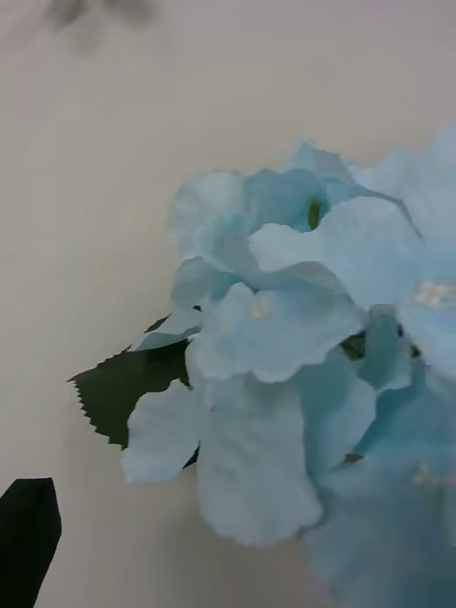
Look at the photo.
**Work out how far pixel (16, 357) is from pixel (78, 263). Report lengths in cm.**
5.6

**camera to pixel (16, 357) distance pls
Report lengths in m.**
0.184

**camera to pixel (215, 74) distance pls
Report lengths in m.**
0.224

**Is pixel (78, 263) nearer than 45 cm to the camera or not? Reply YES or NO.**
YES

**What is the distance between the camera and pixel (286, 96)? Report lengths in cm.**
21.1

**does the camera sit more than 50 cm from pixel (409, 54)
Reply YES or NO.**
NO

